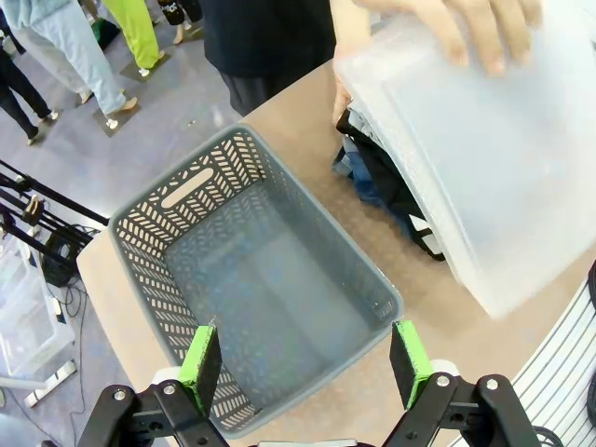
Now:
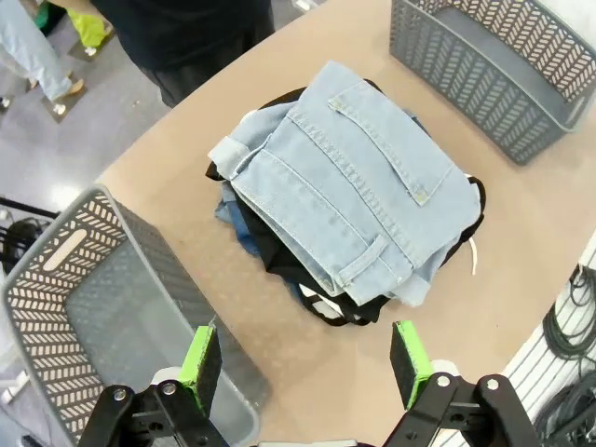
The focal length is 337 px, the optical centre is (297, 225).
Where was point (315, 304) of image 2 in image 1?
[424, 238]
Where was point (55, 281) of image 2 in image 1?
[165, 223]
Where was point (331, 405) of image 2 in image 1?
[434, 334]
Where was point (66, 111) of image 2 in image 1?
[118, 126]
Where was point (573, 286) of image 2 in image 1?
out of view
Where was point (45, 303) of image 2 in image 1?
[147, 246]
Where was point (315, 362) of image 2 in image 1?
[418, 294]
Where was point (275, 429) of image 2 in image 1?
[382, 362]
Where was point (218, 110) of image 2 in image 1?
[321, 96]
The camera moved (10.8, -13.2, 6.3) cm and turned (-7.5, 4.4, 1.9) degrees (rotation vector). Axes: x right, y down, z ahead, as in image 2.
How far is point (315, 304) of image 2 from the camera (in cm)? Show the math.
Match in image 1: (424, 238)
Lens distortion: too large to triangulate
Estimated depth: about 35.6 cm
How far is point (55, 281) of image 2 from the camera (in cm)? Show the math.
Match in image 1: (165, 223)
Lens distortion: too large to triangulate
Estimated depth: about 37.4 cm
